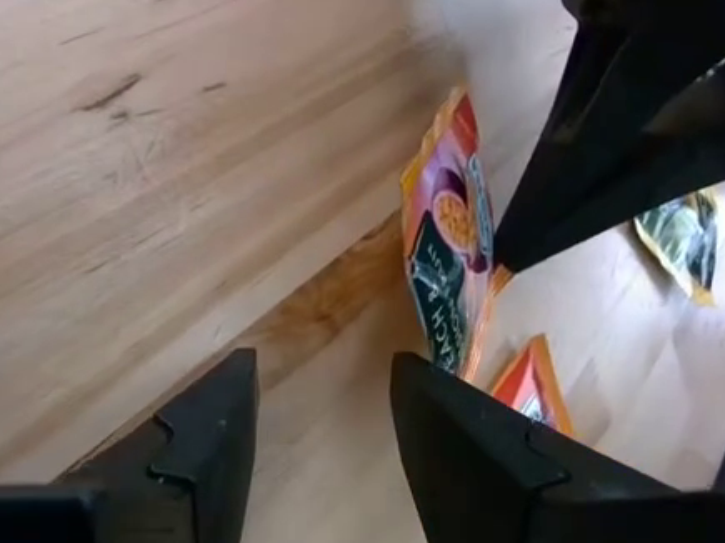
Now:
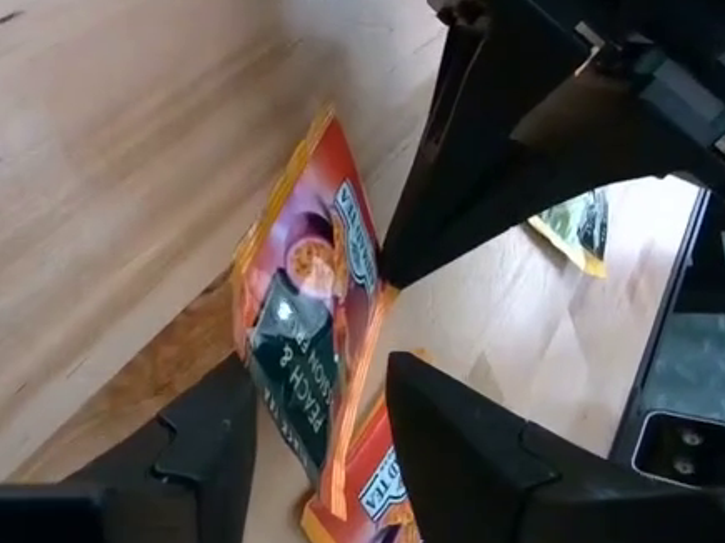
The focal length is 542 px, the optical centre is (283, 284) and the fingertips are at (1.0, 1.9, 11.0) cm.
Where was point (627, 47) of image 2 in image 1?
out of view
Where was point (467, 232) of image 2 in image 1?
[595, 215]
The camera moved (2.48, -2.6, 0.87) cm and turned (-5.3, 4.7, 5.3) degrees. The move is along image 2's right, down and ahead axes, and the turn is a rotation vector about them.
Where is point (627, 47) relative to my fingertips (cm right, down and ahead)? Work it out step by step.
Match in image 1: out of view, so can't triangulate
Depth ≈ 12.1 cm
Right of the camera ≈ 7.8 cm
Down from the camera ≈ -5.4 cm
From the fingertips = (right, down, depth) - fingertips = (7.8, -5.4, 12.1) - (1.0, 1.9, 11.0) = (6.8, -7.3, 1.1) cm
If I closed now, would that point be between the fingertips? no
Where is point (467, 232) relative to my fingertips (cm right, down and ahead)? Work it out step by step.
Match in image 1: (595, 215)
Lens distortion: small
With the camera's turn undone = (595, 215) rotated by (5.3, -4.7, -5.3) degrees = (534, 141)
Parallax in y = 141 - 232 = -91 px
Pixels from centre = 141 - 284 = -143 px
Depth = (focal length * move down - pixels from centre * move ahead) / parallax = (542 * (-2.6) - (-143) * 0.87) / (-91) = (-1409.2 - (-124.41)) / (-91) = -1284.79 / (-91) = 14.1 cm
Right of the camera = (x - centre x) * depth / focal length = (467 - 283) * 14.1 / 542 = 4.8 cm
Down from the camera = (y - centre y) * depth / focal length = (232 - 284) * 14.1 / 542 = -1.4 cm
From the fingertips = (right, down, depth) - fingertips = (4.8, -1.4, 14.1) - (1.0, 1.9, 11.0) = (3.8, -3.3, 3.1) cm
If I closed now, would that point be between the fingertips? no
